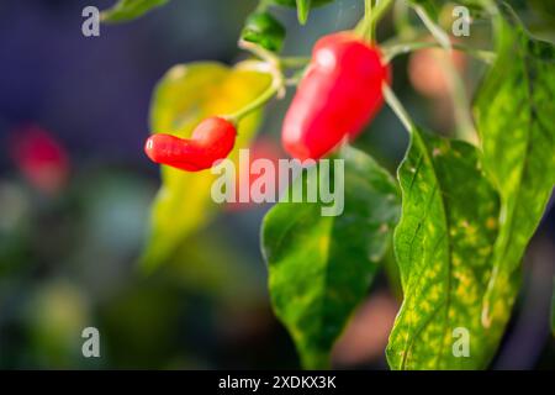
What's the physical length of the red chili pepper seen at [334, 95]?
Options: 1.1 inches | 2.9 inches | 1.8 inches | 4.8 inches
1.1 inches
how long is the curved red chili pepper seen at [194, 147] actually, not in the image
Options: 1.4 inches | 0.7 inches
0.7 inches
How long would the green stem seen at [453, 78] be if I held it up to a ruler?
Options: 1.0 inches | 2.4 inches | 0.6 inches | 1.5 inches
1.5 inches
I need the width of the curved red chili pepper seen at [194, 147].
0.3 inches
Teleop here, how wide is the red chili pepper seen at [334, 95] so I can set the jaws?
0.6 inches
